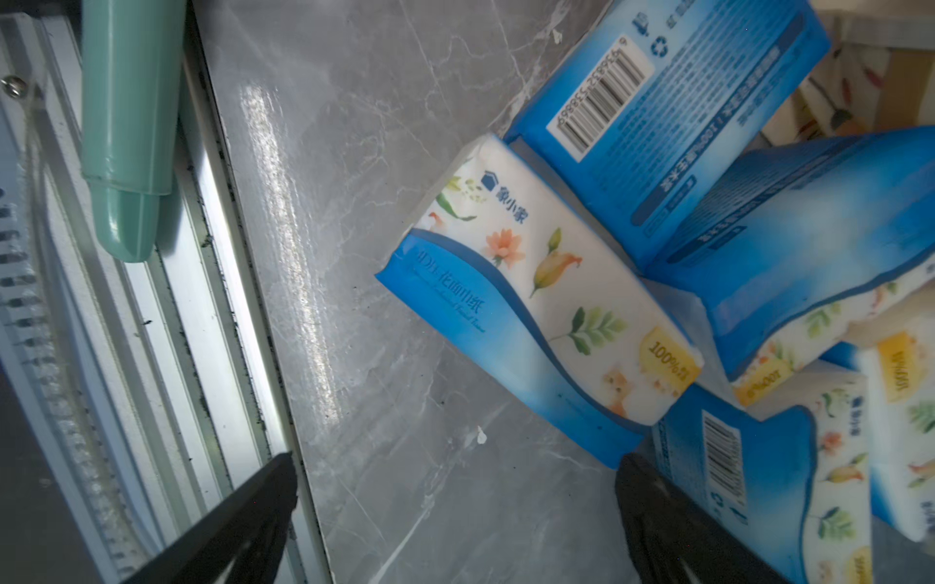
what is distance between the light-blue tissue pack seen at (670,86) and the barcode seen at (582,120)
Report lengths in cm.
roughly 4.0 centimetres
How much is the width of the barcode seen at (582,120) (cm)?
roughly 1.9 centimetres
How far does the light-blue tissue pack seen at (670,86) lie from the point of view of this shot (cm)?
roughly 13.5 centimetres
